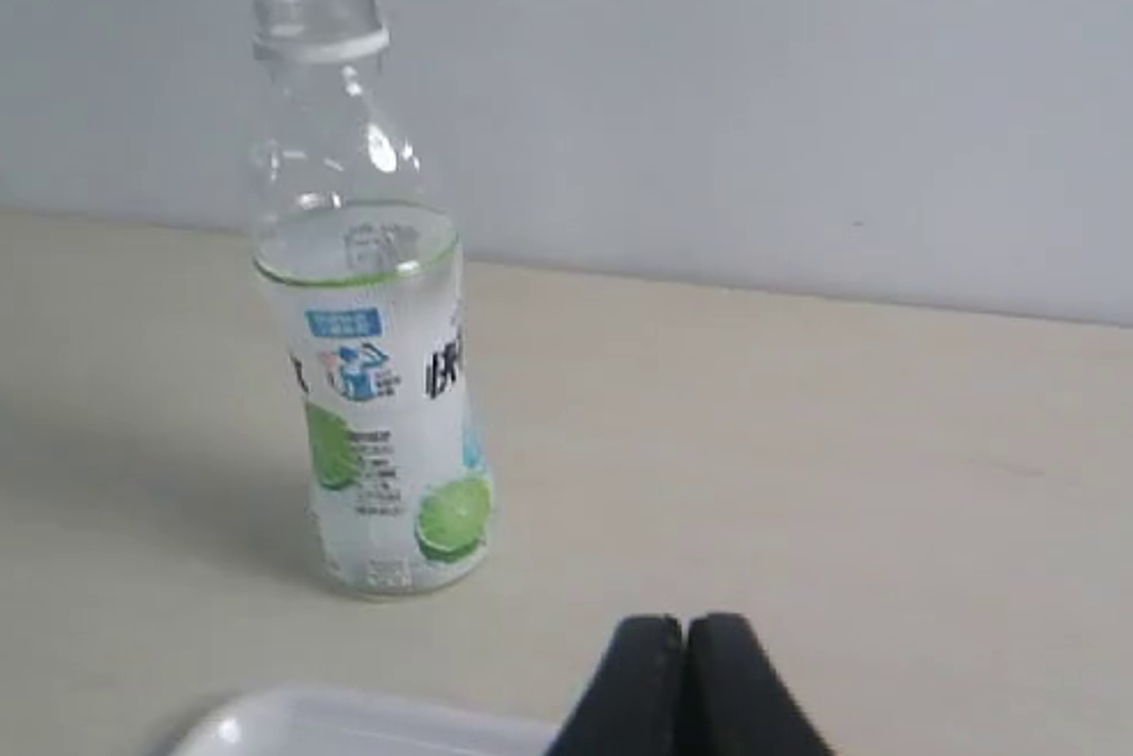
The width across the label works out to five centimetres.
Between the cap and the label, the greater distance from the camera belongs to the label.
The z-distance from the camera to the bottle is thirty-five centimetres.
